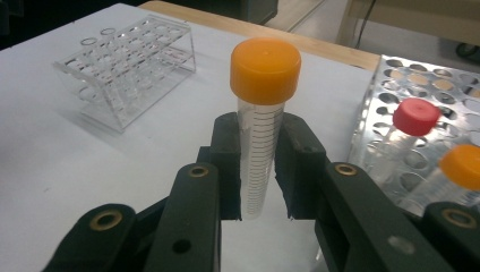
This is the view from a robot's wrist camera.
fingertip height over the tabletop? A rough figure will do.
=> approximately 134 millimetres
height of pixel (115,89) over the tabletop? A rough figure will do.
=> approximately 54 millimetres
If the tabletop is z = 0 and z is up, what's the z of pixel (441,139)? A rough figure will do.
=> approximately 73 millimetres
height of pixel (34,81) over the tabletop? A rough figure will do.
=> approximately 0 millimetres
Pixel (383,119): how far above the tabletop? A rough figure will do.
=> approximately 73 millimetres
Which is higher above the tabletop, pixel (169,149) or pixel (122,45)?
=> pixel (122,45)
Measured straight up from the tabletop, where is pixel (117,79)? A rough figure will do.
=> approximately 63 millimetres
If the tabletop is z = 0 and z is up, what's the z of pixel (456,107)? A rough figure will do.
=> approximately 73 millimetres
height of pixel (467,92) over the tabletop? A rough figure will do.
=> approximately 73 millimetres
